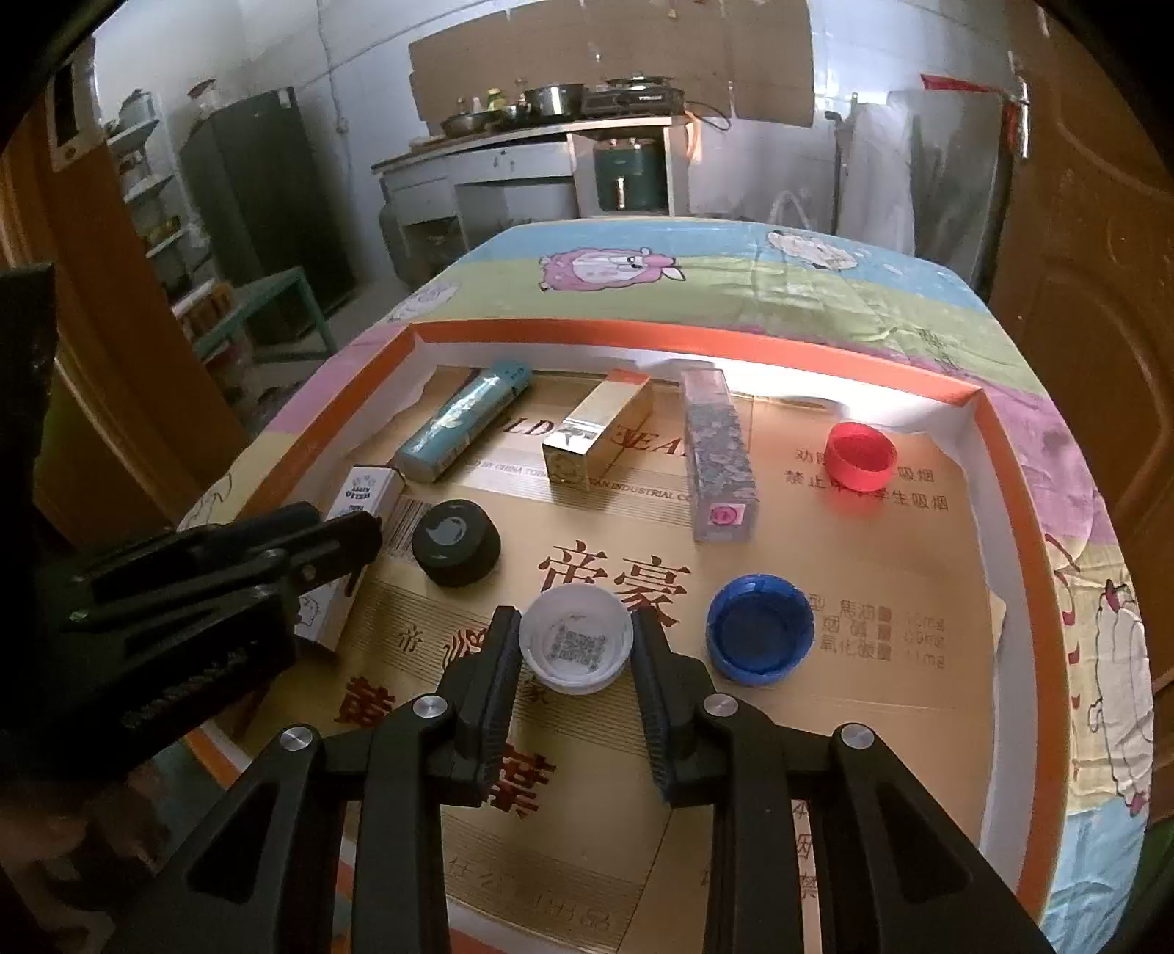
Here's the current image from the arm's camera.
Suppose a robot must pull the red cap at [858, 455], not push it, so it lines up with the image centre. Which side of the red cap at [858, 455] should the gripper hold, left or right? Return JSON. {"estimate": "left"}
Seen from the camera, which direction should I sweep my arm to get from the red cap at [858, 455] over to the white cap at [577, 630]: left or right? Return JSON. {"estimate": "left"}
Which side of the black round lid, right or left in the camera view, faces away from the blue cap at [760, 624]? Return JSON. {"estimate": "left"}
Reading this image like a line of Arabic text, which would you reach first, the white cap at [577, 630] or the blue cap at [760, 624]? Return JSON. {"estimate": "the blue cap"}
